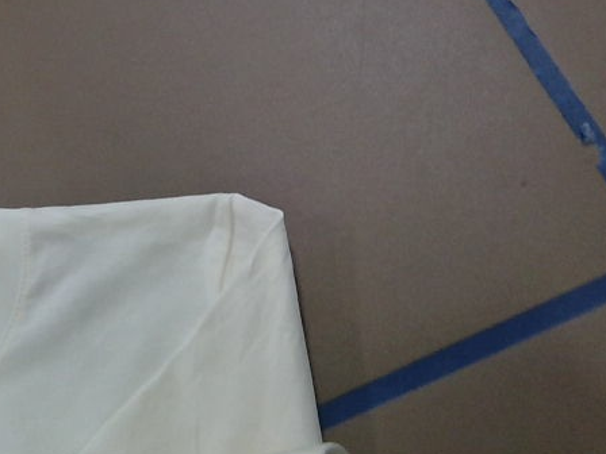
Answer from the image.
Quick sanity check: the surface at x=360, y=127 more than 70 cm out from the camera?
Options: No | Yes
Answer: No
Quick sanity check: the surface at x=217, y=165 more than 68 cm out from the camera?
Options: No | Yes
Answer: No
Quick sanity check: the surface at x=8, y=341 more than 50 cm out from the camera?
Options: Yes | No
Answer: No
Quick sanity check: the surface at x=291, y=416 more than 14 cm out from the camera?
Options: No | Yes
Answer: Yes
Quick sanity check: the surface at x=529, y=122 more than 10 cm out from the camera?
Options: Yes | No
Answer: Yes
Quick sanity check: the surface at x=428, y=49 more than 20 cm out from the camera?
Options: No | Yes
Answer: Yes
